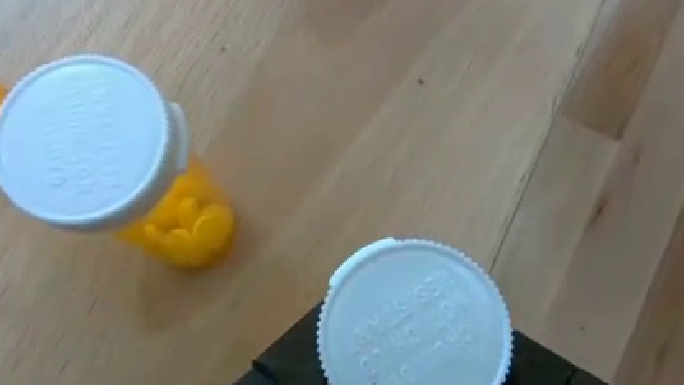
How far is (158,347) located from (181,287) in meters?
0.016

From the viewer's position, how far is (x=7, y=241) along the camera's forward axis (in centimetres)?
13.9

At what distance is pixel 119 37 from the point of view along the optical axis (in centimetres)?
15.8

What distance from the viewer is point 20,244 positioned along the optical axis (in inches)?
5.46

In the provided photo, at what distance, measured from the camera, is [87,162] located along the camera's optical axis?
0.078m

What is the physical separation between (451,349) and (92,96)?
0.063m

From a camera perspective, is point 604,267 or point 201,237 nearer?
point 201,237

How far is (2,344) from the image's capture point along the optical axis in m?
0.131

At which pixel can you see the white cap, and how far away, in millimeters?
(341, 364), 69 millimeters

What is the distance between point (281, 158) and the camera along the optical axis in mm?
148

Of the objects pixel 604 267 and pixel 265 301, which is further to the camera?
pixel 604 267

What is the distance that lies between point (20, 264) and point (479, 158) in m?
0.124

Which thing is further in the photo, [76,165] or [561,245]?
[561,245]

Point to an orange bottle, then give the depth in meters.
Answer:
(83,148), 0.078 meters

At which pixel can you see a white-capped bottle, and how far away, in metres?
(418, 336), 0.070 metres

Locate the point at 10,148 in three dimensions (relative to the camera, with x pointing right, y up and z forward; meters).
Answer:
(-0.048, 0.006, 0.079)

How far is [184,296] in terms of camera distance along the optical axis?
5.33 inches

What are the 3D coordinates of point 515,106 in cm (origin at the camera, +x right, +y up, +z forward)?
(4.9, 2.4, 15.0)

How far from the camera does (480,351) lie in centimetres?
6.9
